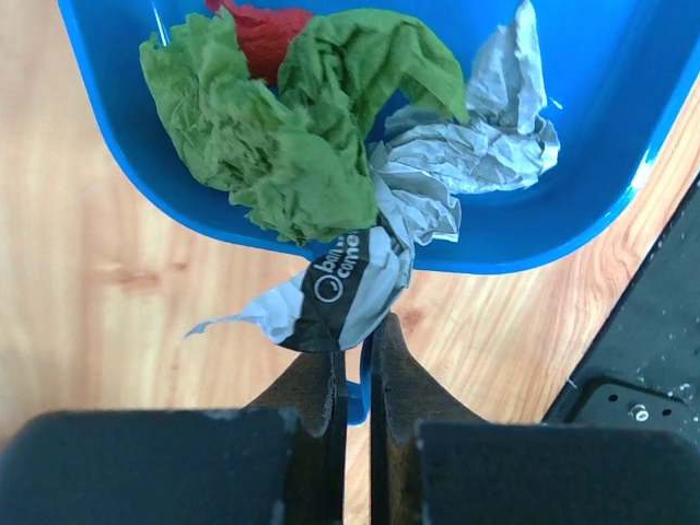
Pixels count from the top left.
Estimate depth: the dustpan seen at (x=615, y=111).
96 mm.
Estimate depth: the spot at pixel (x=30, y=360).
317 mm.
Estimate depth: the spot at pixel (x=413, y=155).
99 mm.
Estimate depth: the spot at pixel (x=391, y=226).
95 mm.
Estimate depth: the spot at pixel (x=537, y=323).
290 mm.
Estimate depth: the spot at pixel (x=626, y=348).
293 mm.
